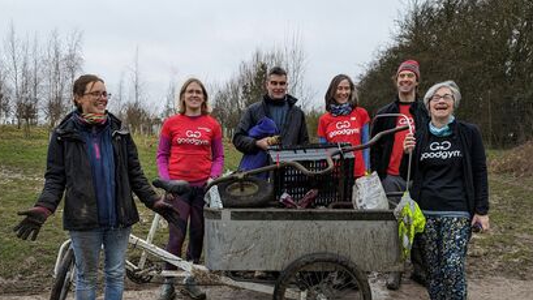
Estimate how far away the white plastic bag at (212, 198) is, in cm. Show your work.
Edges: (214, 185), (214, 209)
Actual size ≈ 17.9 cm
Size in the image = 209 - 185 = 24 px
Focal length ≈ 500 px
Distance from the camera = focal length · actual size / size in the image = 500 · 17.9 / 24 = 372.9 cm
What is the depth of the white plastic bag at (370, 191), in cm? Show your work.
Edges: (374, 171), (374, 210)
Actual size ≈ 29.2 cm
Size in the image = 210 - 171 = 39 px
Distance from the camera = focal length · actual size / size in the image = 500 · 29.2 / 39 = 374.4 cm
